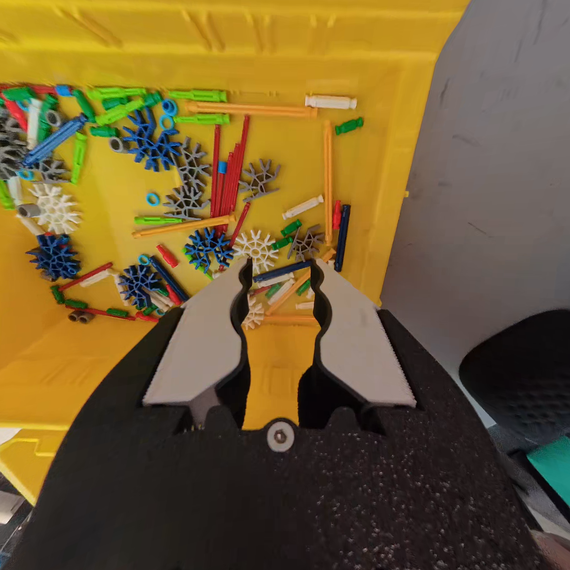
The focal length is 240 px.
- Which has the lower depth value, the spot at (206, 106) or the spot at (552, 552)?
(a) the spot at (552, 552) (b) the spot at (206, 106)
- b
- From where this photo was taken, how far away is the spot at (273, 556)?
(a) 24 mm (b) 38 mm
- b
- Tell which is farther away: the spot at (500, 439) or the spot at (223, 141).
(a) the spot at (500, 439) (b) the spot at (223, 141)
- a
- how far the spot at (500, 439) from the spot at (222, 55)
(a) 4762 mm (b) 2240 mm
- b
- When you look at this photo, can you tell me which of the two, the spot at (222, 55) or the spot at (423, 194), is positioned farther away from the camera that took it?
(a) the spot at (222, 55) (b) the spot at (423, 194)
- b
